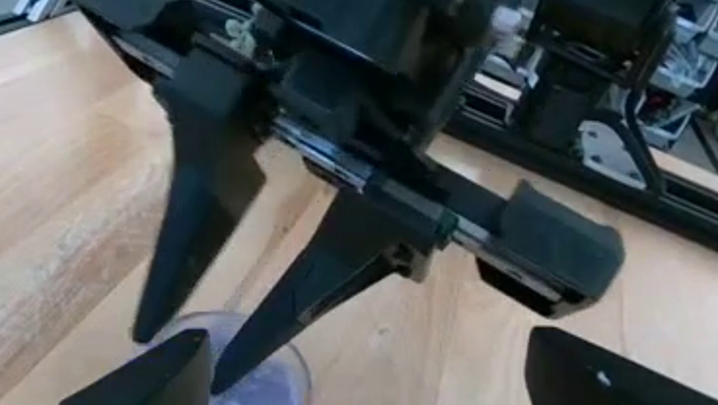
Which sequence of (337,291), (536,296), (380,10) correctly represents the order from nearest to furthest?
(380,10), (337,291), (536,296)

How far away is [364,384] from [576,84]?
30.9cm

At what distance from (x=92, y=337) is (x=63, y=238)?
59mm

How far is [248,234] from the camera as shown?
31.0 centimetres

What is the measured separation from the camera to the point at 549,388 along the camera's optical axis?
99 millimetres

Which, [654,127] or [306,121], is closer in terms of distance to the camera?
[306,121]

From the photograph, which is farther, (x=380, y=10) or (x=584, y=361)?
(x=380, y=10)

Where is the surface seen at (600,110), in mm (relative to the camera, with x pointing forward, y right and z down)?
(493, 179, -68)

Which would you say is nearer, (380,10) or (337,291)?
(380,10)

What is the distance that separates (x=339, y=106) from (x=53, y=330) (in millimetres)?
137

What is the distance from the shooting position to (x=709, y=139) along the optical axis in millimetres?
3657

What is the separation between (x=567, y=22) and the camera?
0.454 m

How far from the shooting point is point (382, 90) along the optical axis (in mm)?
176

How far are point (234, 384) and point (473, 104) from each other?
36.8 centimetres

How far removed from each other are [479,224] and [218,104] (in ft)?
0.265

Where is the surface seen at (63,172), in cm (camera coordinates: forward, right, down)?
(29.8, -14.6, -1.5)

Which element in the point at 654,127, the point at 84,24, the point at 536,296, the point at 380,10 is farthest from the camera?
the point at 654,127

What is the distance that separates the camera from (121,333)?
23.1 cm

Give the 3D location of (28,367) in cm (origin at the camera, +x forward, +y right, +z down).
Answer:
(20.5, -11.5, 5.7)

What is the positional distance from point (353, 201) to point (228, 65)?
54 millimetres

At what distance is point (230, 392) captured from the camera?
190 millimetres

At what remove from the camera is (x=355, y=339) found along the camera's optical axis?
0.902 ft

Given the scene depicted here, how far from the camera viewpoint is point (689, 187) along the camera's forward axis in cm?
53.2
